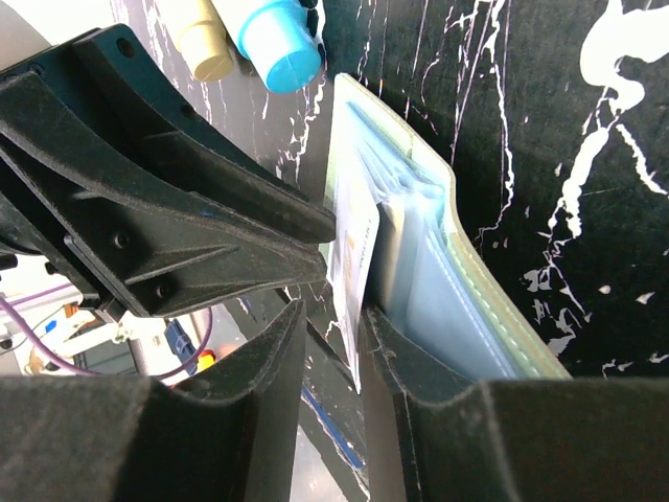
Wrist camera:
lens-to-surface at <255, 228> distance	15.4 cm
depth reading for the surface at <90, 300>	17.3 cm
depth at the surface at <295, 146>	21.3 cm
